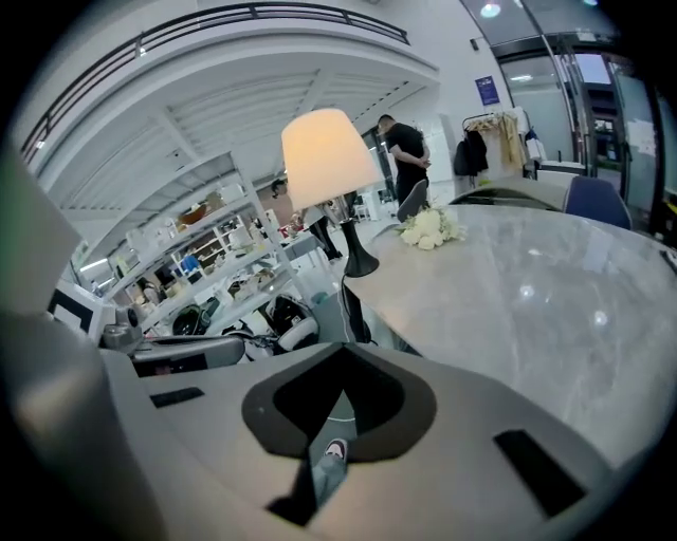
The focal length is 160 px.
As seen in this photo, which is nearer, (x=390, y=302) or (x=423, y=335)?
(x=423, y=335)

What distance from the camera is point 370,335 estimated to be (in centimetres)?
76.5

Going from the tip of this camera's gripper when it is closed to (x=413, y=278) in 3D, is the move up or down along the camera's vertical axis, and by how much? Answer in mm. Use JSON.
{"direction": "up", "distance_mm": 32}

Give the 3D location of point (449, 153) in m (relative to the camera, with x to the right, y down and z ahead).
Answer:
(1.750, -1.867, 1.995)

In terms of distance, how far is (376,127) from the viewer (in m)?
3.508

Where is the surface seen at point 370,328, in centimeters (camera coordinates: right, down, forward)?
(14.6, 30.2, 76.9)

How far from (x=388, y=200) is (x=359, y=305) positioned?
15.084ft

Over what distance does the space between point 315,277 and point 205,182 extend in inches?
70.22

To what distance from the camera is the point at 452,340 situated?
0.174m

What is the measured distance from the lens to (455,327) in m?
0.189

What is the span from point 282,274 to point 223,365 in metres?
1.550

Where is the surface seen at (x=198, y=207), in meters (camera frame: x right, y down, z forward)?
(-1.071, -0.453, 0.922)

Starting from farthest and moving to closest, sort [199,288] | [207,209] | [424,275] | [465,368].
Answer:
[199,288] → [207,209] → [424,275] → [465,368]

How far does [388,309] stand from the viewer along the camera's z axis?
0.269m

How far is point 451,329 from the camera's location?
0.189m

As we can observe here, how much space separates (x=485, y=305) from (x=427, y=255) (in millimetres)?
195

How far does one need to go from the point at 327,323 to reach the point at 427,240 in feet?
3.758

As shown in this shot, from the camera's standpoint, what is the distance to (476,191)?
1458 mm

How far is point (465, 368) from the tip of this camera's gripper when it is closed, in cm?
16.4

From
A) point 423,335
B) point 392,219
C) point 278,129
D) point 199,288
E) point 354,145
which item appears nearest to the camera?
point 423,335

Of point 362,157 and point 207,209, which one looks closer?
point 362,157

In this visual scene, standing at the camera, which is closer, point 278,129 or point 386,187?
point 278,129

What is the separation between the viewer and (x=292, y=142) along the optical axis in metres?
0.249

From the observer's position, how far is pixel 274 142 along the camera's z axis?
9.678 feet

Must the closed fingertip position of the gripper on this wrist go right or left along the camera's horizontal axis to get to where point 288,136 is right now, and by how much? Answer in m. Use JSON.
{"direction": "left", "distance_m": 0.094}

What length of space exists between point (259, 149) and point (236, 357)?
14.439ft

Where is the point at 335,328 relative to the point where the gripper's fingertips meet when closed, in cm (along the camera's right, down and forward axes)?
(-3.9, 43.4, 114.4)
